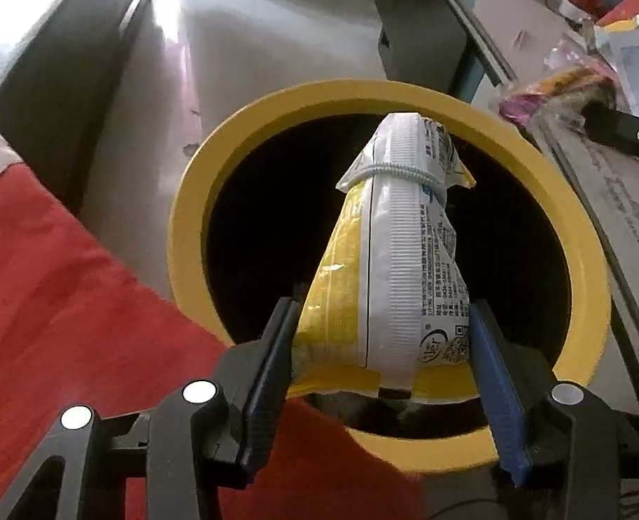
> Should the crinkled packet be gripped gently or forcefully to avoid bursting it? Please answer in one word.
Gently
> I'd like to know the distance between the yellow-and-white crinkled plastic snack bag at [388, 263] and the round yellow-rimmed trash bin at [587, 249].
~0.203 m
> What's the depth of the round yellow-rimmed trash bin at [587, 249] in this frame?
~0.244 m
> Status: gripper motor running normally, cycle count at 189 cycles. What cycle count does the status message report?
The status message reports a cycle count of 189 cycles.
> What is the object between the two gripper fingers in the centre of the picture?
A yellow and white plastic packet
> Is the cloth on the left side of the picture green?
No, the cloth on the left side is red.
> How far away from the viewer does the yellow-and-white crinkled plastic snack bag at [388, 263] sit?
~0.116 m
